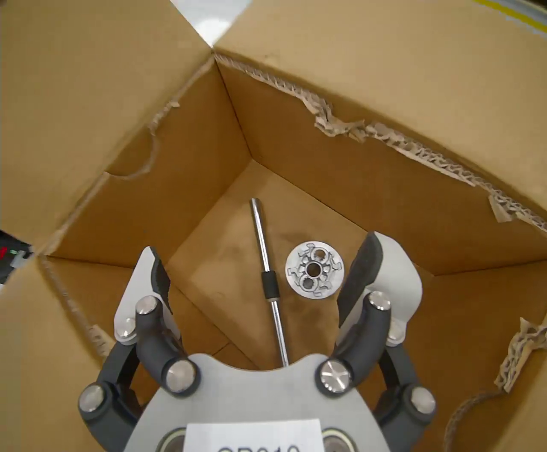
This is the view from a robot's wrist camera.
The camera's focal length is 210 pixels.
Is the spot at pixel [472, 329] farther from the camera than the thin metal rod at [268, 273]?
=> No.
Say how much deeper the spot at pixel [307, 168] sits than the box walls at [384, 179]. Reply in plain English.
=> I'd say 0.065 m.
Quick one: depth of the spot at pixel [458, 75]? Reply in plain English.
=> Depth: 0.126 m.
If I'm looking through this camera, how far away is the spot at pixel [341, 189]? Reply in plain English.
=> Roughly 0.222 m.
